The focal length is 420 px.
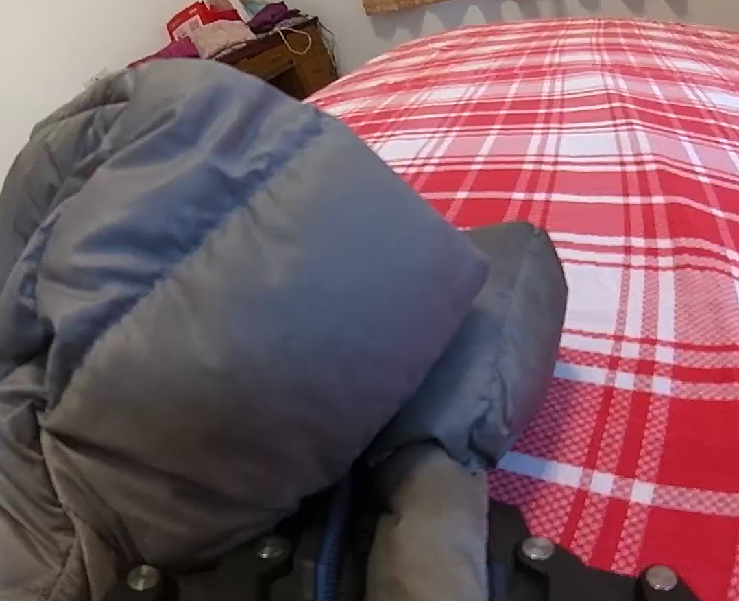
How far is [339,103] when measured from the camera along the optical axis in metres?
0.565

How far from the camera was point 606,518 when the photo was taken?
90 millimetres

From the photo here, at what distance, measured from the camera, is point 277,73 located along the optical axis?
1733 mm

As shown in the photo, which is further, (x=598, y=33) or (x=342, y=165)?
(x=598, y=33)

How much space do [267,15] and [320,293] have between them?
7.424 feet

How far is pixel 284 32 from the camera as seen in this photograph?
1.705 m

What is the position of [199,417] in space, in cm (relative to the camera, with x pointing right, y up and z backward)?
(-2.9, -1.9, -6.5)

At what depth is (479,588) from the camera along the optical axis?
0.195 feet

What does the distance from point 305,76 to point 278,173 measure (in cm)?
212.2

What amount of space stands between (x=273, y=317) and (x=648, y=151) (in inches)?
10.69

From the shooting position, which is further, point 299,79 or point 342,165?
point 299,79

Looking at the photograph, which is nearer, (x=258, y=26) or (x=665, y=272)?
(x=665, y=272)

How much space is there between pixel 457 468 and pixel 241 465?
0.146 ft

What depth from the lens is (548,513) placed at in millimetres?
99

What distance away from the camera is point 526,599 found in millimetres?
59

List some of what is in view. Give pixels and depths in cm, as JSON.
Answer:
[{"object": "sheet", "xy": [716, 307], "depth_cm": 12.3}]

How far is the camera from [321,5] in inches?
71.05

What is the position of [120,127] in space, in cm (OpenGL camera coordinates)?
(-5.9, 4.4, -8.2)
